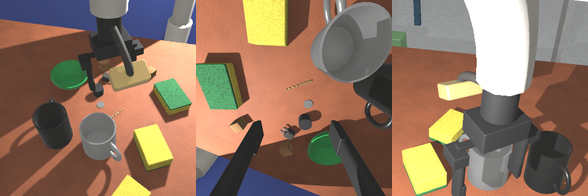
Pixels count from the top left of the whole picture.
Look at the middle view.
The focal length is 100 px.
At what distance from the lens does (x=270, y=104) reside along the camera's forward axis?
0.807ft

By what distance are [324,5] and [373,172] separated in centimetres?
51.3

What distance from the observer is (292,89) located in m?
0.228

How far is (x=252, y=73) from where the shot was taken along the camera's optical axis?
0.215 meters

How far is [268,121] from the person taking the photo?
0.268m

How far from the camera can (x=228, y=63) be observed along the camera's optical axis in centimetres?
19.4

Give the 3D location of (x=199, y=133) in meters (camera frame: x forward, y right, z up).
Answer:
(0.295, -0.287, -0.109)

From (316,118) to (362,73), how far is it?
0.157 meters

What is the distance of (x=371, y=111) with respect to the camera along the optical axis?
24.6 cm

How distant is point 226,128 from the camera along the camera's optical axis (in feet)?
0.928

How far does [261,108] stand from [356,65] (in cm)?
22.7

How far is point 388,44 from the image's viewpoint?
115 millimetres

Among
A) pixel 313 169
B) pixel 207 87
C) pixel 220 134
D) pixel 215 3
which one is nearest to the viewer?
pixel 215 3

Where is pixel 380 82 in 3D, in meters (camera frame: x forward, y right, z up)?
(0.150, 0.134, 0.025)

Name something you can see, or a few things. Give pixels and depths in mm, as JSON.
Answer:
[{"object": "plug", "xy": [288, 133], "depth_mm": 258}, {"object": "bowl", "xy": [323, 150], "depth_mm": 298}, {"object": "mug", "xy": [353, 41], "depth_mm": 181}, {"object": "coin", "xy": [308, 104], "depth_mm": 241}, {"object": "sponge", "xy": [267, 22], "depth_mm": 144}, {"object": "cap", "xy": [304, 121], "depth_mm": 235}]

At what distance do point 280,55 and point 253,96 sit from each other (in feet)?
0.382

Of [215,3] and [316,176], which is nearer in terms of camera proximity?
[215,3]
